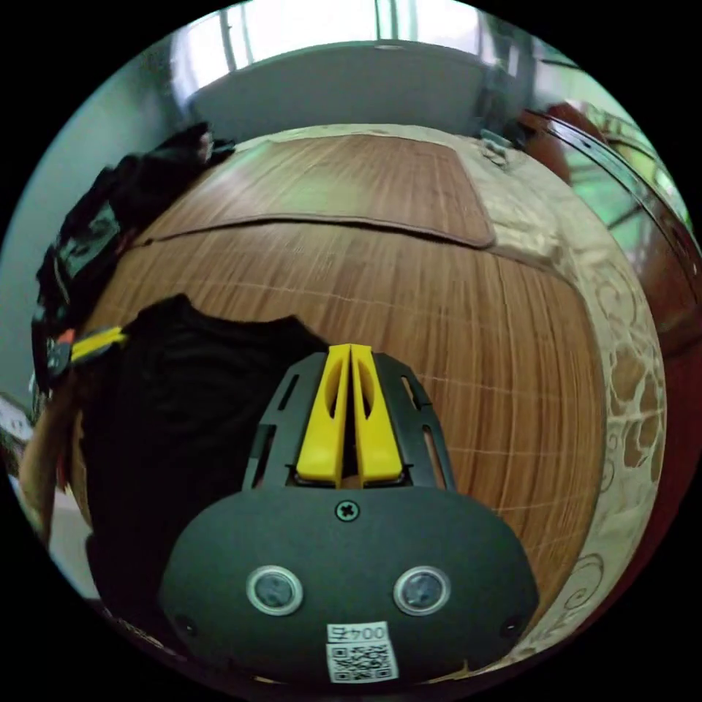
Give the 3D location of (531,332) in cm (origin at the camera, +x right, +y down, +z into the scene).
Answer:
(22.5, -2.9, 19.5)

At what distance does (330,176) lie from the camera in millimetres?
333

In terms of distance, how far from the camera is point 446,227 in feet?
0.852

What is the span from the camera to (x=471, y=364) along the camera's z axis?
0.189 metres

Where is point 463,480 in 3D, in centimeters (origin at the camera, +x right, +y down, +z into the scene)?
(10.3, 11.5, 15.1)

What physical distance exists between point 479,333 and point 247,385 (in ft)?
0.836

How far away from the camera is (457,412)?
0.573 feet

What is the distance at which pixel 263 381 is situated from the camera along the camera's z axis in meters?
0.190

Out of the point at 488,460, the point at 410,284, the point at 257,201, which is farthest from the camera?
the point at 257,201

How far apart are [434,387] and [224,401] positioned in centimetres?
21.3

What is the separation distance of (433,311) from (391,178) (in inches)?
13.32

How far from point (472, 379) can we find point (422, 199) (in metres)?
0.319

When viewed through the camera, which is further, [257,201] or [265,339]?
[257,201]

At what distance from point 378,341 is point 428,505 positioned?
0.169m

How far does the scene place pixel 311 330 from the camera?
0.688ft

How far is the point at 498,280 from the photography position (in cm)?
22.5

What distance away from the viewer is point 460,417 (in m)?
0.173

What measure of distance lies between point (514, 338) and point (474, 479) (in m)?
0.162

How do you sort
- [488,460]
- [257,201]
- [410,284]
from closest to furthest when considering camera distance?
[488,460] < [410,284] < [257,201]

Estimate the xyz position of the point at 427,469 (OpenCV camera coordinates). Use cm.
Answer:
(2.4, 3.7, 5.8)

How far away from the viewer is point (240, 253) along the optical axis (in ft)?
0.855

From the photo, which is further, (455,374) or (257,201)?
(257,201)

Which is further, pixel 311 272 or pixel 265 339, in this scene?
pixel 311 272
